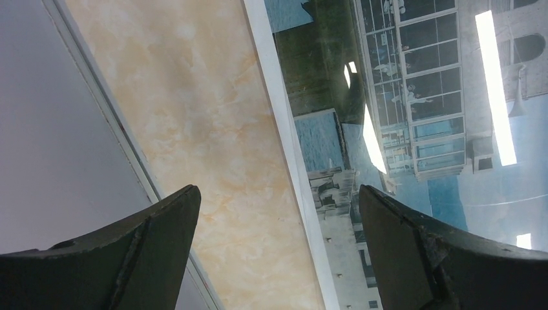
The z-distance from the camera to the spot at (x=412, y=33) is 19.2cm.
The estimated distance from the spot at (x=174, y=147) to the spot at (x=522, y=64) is 27.6cm.
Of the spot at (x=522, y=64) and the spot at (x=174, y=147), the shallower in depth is the spot at (x=522, y=64).
